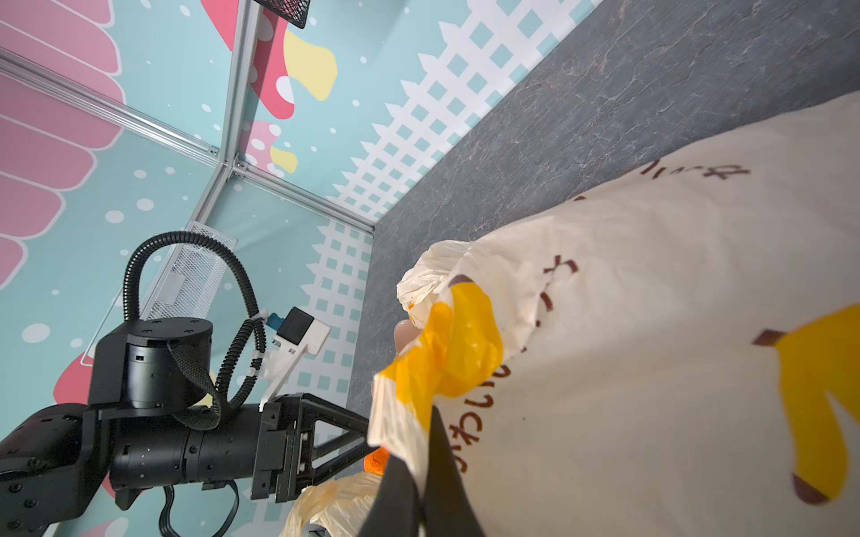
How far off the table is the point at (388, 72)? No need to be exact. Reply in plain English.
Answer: Measured up from the table, the point at (388, 72) is at 181 millimetres.
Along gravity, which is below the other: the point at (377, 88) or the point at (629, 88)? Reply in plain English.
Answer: Of the point at (377, 88) and the point at (629, 88), the point at (629, 88) is lower.
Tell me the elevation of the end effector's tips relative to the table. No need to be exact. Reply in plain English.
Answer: To bring its tips level with the table, the hand must descend 238 millimetres.
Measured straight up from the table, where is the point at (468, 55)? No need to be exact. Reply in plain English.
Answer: The point at (468, 55) is 81 millimetres above the table.
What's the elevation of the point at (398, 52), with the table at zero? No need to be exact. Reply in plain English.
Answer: Relative to the table, the height of the point at (398, 52) is 183 millimetres.
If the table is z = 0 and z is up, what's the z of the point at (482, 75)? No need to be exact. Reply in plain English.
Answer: Relative to the table, the height of the point at (482, 75) is 38 millimetres.
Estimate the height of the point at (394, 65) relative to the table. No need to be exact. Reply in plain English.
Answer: The point at (394, 65) is 176 millimetres above the table.
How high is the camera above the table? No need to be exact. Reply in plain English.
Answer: The camera is 299 millimetres above the table.
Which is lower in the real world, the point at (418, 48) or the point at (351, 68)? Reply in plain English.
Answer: Of the point at (418, 48) and the point at (351, 68), the point at (418, 48) is lower.
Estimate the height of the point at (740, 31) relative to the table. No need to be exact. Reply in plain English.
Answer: Measured up from the table, the point at (740, 31) is at 0 millimetres.
